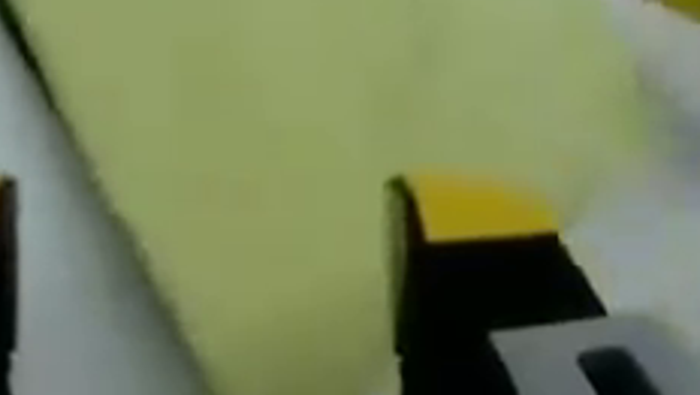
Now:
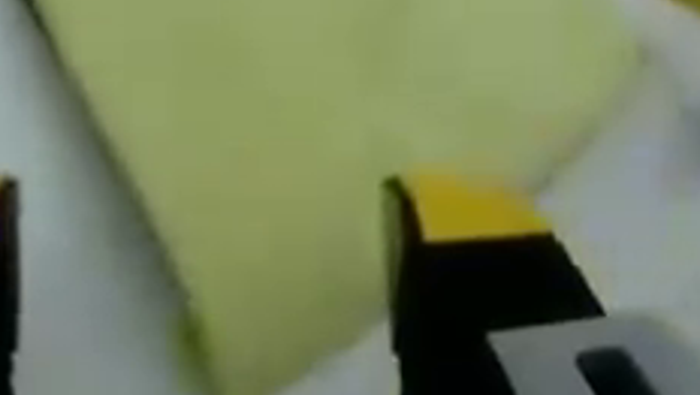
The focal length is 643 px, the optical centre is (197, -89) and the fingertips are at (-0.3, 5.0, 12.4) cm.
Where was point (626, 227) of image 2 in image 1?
[628, 254]
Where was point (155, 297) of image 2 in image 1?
[163, 358]
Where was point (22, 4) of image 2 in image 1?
[28, 71]
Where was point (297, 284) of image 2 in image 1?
[305, 336]
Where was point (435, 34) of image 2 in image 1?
[445, 79]
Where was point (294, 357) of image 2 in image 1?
out of view
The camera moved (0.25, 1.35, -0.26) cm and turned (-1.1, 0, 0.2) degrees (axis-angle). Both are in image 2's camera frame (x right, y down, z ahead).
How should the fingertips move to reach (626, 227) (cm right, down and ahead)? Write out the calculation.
Match in image 1: (628, 254)
Lens distortion: too large to triangulate
Estimated depth ≈ 22.9 cm
Right of the camera ≈ 20.6 cm
Down from the camera ≈ 15.2 cm
Offset = (right, down, depth) − fingertips = (20.6, 15.2, 22.9) − (-0.3, 5.0, 12.4) = (20.9, 10.2, 10.5) cm
Would the fingertips close on that exact spot? no
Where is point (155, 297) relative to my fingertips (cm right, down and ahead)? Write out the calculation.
Match in image 1: (163, 358)
Lens distortion: too large to triangulate
Estimated depth ≈ 13.6 cm
Right of the camera ≈ -1.0 cm
Down from the camera ≈ 9.4 cm
Offset = (right, down, depth) − fingertips = (-1.0, 9.4, 13.6) − (-0.3, 5.0, 12.4) = (-0.7, 4.4, 1.2) cm
Would the fingertips close on that exact spot? no
